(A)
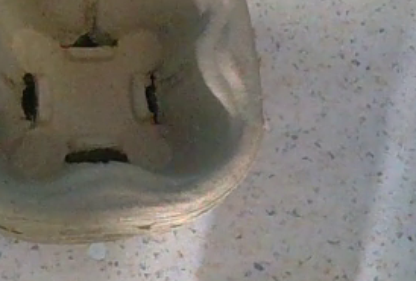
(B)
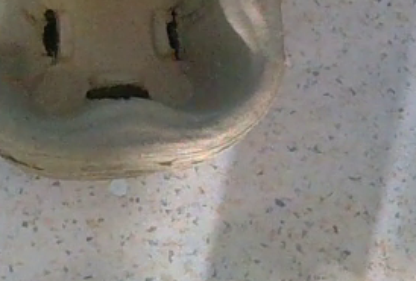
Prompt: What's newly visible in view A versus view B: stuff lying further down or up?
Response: up

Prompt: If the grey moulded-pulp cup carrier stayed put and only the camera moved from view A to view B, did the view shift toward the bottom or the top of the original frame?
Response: the bottom

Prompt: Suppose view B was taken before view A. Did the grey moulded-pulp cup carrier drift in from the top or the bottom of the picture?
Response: the top

